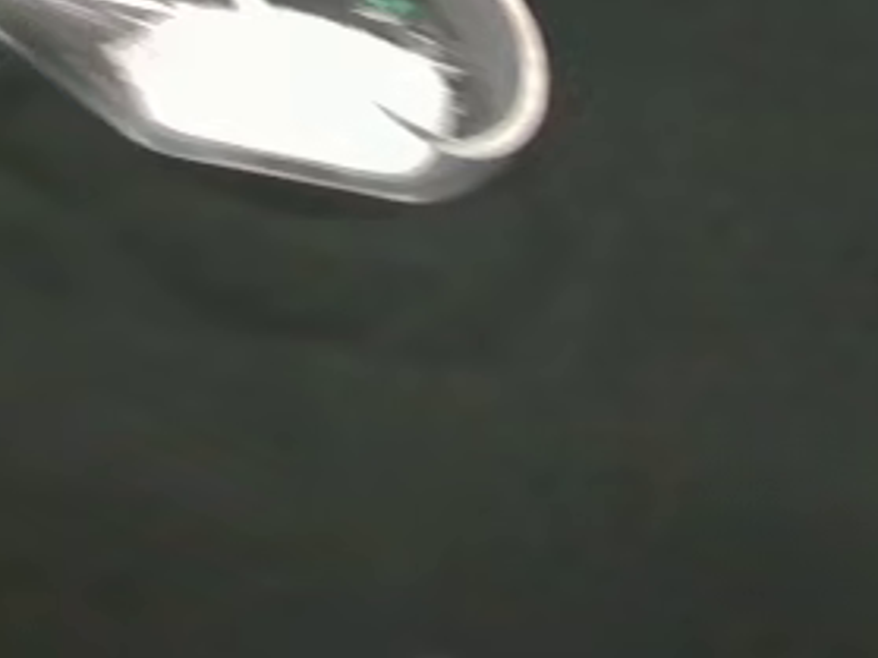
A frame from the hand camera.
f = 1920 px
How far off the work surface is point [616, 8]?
Its height is 0.0 cm.
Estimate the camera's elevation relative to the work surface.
It's 20.7 cm up.
